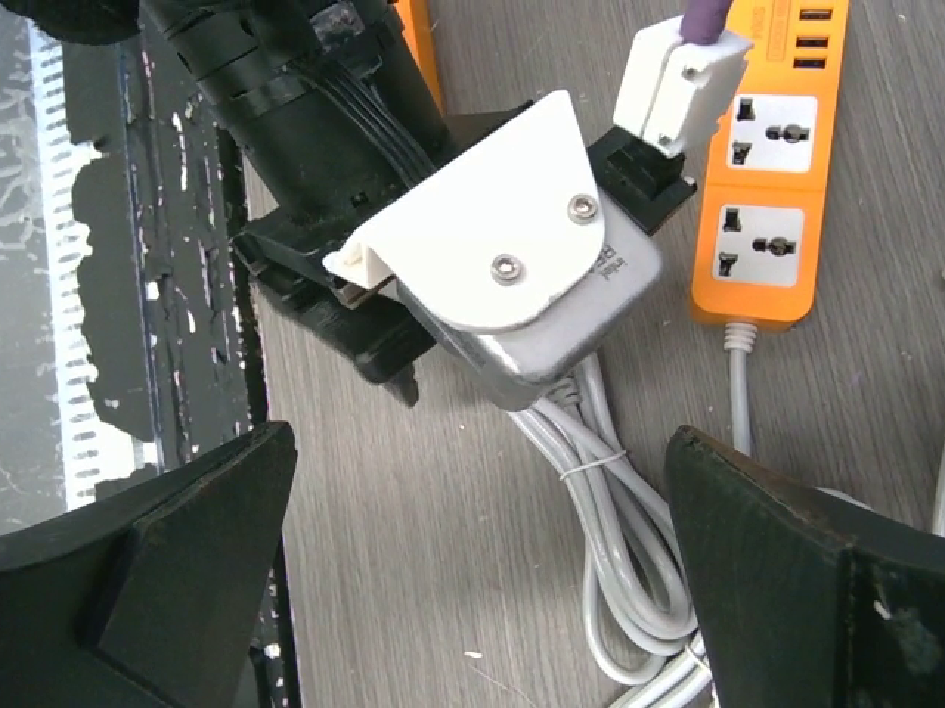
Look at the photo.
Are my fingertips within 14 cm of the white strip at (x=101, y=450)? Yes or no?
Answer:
no
